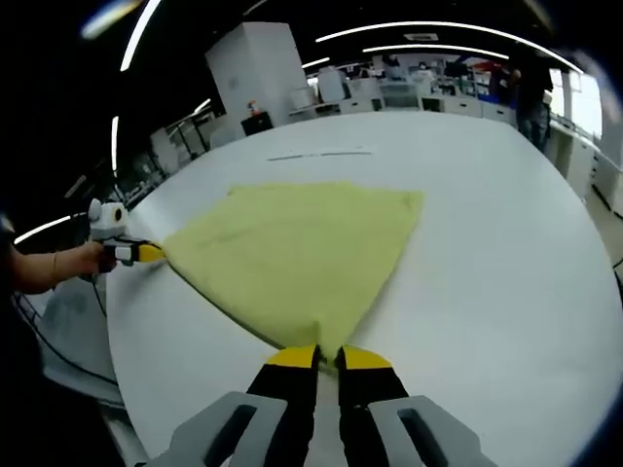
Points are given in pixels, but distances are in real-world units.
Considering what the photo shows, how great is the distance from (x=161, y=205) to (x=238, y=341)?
800 mm

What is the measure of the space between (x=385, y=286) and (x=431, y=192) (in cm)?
15.3

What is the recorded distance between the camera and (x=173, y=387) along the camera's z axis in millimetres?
119

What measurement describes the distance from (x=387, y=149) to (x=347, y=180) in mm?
152

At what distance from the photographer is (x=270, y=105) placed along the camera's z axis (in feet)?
7.268

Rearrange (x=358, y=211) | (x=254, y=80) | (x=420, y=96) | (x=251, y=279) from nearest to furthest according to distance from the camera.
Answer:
(x=251, y=279) → (x=358, y=211) → (x=420, y=96) → (x=254, y=80)

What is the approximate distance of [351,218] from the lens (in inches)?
8.09

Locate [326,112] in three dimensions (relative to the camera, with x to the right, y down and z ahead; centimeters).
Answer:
(4.0, -183.6, 230.6)

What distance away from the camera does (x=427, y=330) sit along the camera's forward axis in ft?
0.386

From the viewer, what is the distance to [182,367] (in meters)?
0.135

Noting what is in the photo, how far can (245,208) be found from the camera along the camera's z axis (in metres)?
0.304

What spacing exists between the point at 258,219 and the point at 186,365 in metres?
0.192

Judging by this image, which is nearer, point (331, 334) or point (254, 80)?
point (331, 334)

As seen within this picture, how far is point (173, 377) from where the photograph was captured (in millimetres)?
127

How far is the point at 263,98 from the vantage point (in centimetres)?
216.5

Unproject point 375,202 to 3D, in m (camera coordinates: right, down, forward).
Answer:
(0.057, -0.053, 0.221)

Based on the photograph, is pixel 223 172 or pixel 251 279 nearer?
pixel 251 279

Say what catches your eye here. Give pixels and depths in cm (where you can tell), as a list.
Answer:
- white pillar [248,73]
- garment [302,253]: 18.5 cm
